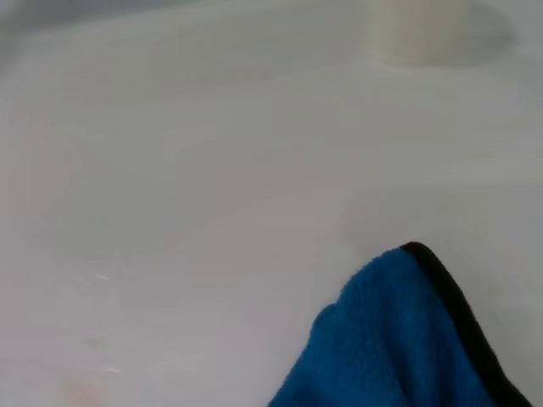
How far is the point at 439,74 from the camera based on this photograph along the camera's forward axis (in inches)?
12.00

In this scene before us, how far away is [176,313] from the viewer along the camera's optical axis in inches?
8.91

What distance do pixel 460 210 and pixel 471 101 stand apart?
77 mm

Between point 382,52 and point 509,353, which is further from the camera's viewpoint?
point 382,52

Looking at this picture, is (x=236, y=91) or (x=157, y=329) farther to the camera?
(x=236, y=91)

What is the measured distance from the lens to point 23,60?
34.1cm

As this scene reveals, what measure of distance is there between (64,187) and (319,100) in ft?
0.487

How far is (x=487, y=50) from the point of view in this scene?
0.314 meters

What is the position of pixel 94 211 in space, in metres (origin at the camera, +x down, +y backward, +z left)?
(0.003, -0.263, 0.093)

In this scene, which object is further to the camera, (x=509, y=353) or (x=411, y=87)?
(x=411, y=87)

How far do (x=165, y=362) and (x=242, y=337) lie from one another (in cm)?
3.3

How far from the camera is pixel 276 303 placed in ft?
0.741

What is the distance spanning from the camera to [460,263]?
23.1 cm

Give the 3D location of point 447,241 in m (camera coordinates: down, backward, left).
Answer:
(0.017, -0.238, -0.079)

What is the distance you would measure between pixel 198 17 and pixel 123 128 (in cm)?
10.9

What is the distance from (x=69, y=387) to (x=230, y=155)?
0.135 m

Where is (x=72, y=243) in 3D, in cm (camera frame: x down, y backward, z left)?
(1.9, -25.2, 10.0)

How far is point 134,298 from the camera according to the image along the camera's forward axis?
0.761 feet

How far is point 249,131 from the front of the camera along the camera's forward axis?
0.289 metres

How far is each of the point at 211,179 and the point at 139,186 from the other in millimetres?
38

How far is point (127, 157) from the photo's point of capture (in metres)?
0.283
